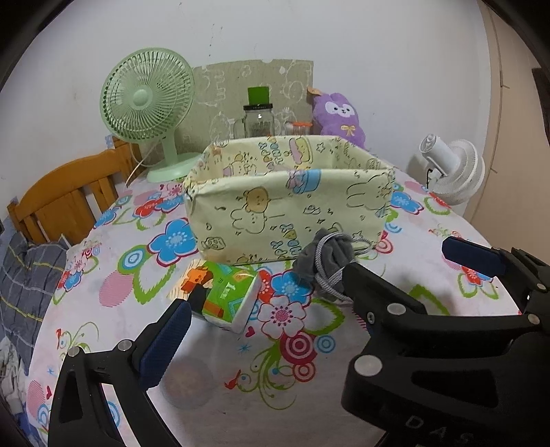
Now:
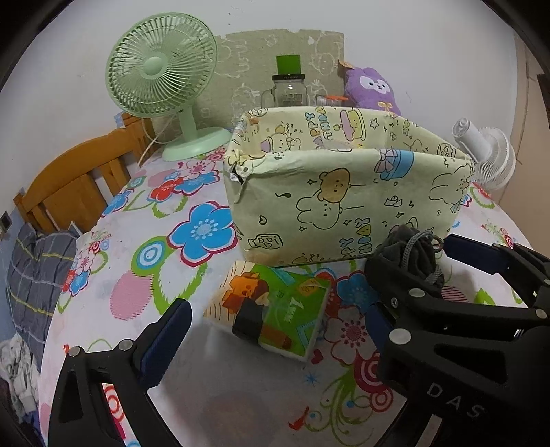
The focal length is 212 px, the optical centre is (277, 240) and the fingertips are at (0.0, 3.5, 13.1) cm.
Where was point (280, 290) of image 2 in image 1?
[221, 277]
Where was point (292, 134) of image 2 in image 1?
[248, 161]
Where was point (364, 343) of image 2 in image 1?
[290, 323]
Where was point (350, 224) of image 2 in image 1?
[276, 229]
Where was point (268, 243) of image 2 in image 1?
[215, 244]
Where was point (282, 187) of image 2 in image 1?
[219, 202]
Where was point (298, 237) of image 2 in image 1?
[236, 239]
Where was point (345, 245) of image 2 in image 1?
[277, 247]
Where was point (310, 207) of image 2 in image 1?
[241, 216]
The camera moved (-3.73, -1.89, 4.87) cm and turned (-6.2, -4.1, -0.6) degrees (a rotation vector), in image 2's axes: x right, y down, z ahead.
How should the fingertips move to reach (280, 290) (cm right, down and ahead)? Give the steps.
Match in image 1: (221, 277)
Lens distortion: small
With the camera's turn undone = (221, 277) rotated by (6.2, 4.1, 0.6) degrees = (237, 253)
Parallax in x = 237 - 280 = -43 px
Pixels from centre = 237 - 277 = -40 px
Depth = (focal length × move right - pixels from centre × move ahead) / parallax = (212 × (-3.73) - (-40) × 4.87) / (-43) = (-790.76 - (-194.8)) / (-43) = -595.96 / (-43) = 13.9 cm
Right of the camera = (x - centre x) × depth / focal length = (280 - 277) × 13.9 / 212 = 0.2 cm
Down from the camera = (y - centre y) × depth / focal length = (290 - 240) × 13.9 / 212 = 3.3 cm
Offset = (right, down, depth) - fingertips = (0.2, 3.3, 13.9) - (0.0, 3.5, 13.1) = (0.2, -0.2, 0.8) cm
Is that point where the fingertips would close? maybe
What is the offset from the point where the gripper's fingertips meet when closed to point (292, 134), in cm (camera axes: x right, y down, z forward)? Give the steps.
Match in image 1: (248, 161)
Lens distortion: too large to triangulate
Depth ≈ 22.7 cm
Right of the camera ≈ 1.7 cm
Down from the camera ≈ -12.5 cm
Offset = (right, down, depth) - fingertips = (1.7, -12.5, 22.7) - (0.0, 3.5, 13.1) = (1.7, -16.0, 9.6) cm
Is that point where the fingertips would close? no
